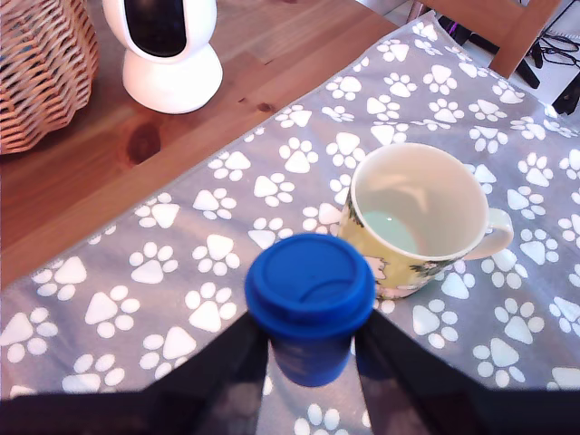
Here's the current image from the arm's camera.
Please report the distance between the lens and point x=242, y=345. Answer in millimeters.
99 millimeters.

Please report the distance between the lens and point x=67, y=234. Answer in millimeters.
272 millimeters.

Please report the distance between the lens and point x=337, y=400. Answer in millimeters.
236 millimeters.

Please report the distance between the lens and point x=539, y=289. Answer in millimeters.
288 millimeters.

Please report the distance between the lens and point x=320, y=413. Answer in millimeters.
231 millimeters.

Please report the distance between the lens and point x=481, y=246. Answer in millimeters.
266 millimeters.

